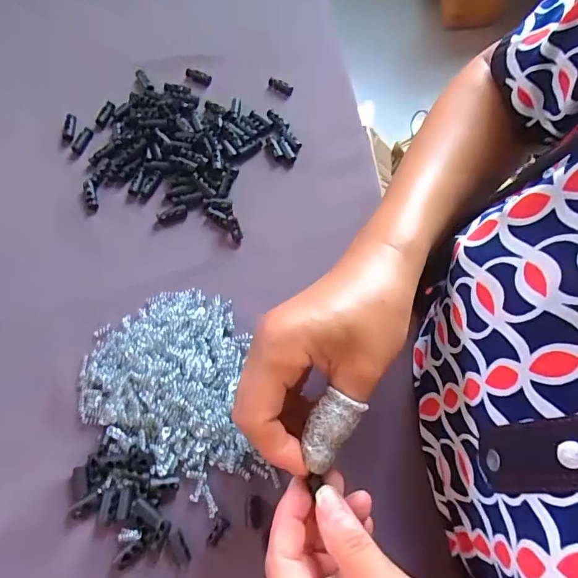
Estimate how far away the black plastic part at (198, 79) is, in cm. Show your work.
Edges: (185, 71), (211, 82)
True size ≈ 2.7 cm
Apparent size = sqrt((211 - 185)^2 + (82 - 71)^2) = 28 px
Focal length ≈ 440 px
Distance = focal length * true size / apparent size = 440 * 2.7 / 28 = 42.4 cm
